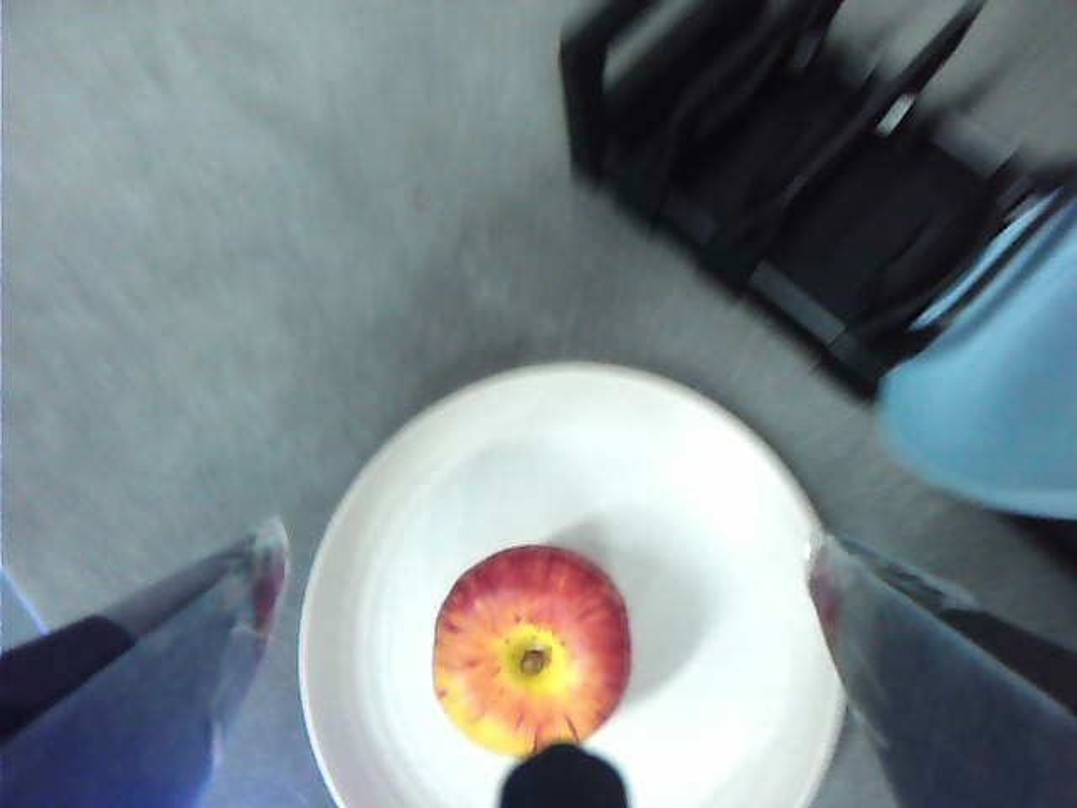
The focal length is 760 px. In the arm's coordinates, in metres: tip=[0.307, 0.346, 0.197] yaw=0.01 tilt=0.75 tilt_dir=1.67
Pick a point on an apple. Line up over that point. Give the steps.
Apple: pixel (530, 647)
Going straight down, the gripper lands at: (573, 614)
Offset right in the picture ≈ -0.013 m
Offset up in the picture ≈ -0.010 m
Picture right, in the arm's axes = (cos(yaw), sin(yaw)) = (cos(0.01), sin(0.01)) = (1.000, 0.010)
Picture up, in the arm's axes = (-sin(yaw), cos(yaw)) = (-0.010, 1.000)
Move = offset right × picture right + offset up × picture up = -0.013 × (1.000, 0.010) + (-0.010) × (-0.010, 1.000) = (-0.013, -0.010) m
Goal = tip + move = (0.307, 0.346) + (-0.013, -0.010) = (0.294, 0.336) m
Distance to move = √((-0.013)² + (-0.010)²) = 0.016 m
Lined up to begin with (within 0.02 m)? 0.016 < 0.02, so yes
